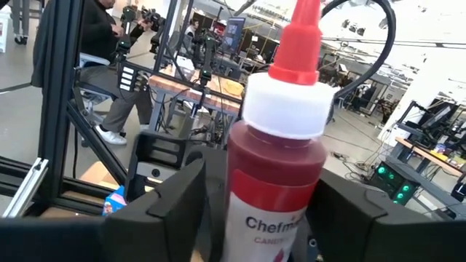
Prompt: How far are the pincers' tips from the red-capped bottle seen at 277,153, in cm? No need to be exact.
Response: 4 cm

